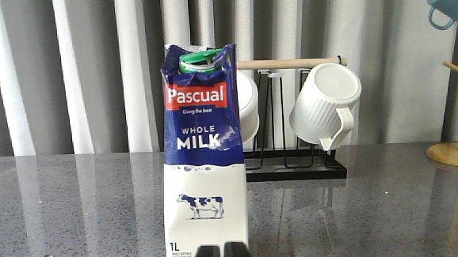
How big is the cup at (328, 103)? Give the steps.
Physical span ≈ 11.7 cm
Opposite edges: (310, 142), (346, 67)
Apparent span = √((346 − 310)² + (142 − 67)²) = 83 px
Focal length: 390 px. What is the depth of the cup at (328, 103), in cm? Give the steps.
Depth = focal length × physical span ÷ apparent span = 390 × 11.7 ÷ 83 = 55.0 cm
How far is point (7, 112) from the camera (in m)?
0.75
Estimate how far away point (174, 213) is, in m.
0.32
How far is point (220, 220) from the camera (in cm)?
32.3
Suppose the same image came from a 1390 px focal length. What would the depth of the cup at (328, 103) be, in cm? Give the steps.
Depth = focal length × physical span ÷ apparent span = 1390 × 11.7 ÷ 83 = 195.9 cm
